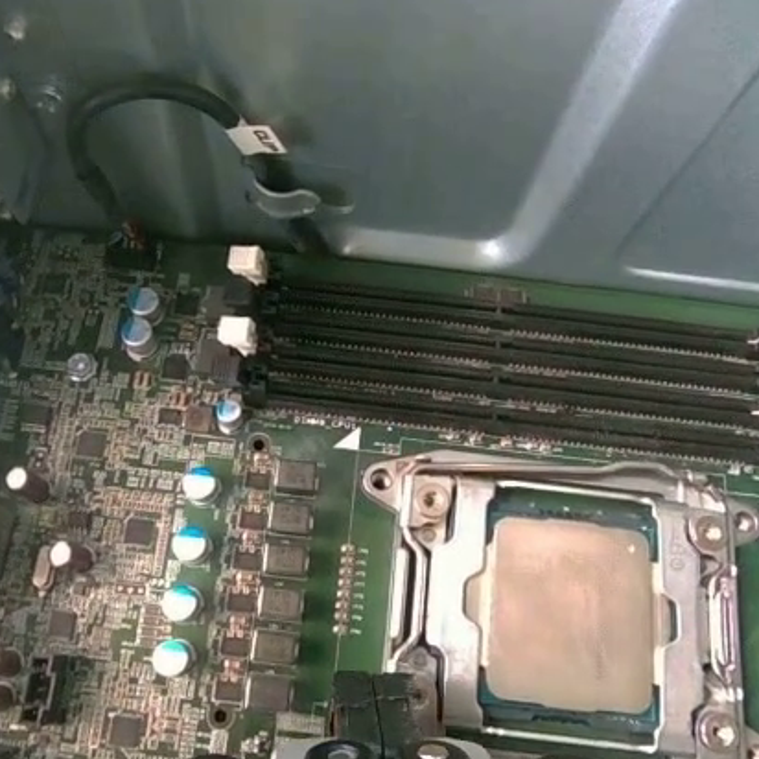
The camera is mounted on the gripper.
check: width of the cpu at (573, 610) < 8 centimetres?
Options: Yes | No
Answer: Yes
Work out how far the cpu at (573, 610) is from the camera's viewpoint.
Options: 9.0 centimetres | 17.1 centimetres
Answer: 17.1 centimetres
